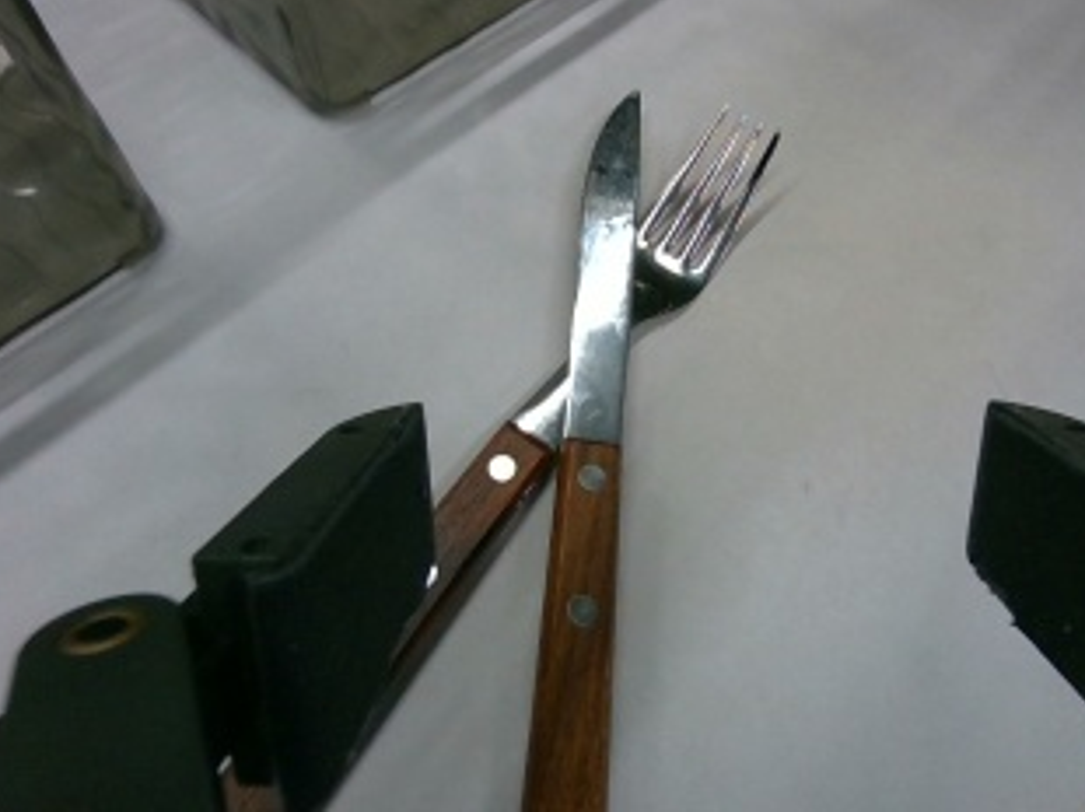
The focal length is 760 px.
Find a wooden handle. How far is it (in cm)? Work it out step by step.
Pixel: (568, 705)
Opposite edges: (544, 625), (610, 631)
Apparent size = √((610 - 544)² + (631 - 625)²) = 66 px
True size ≈ 1.3 cm
Distance from the camera = focal length · true size / apparent size = 760 · 1.3 / 66 = 15.0 cm
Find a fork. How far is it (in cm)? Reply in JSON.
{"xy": [687, 229], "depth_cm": 20.7}
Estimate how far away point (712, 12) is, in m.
0.248
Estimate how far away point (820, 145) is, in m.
0.230
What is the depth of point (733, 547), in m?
0.172
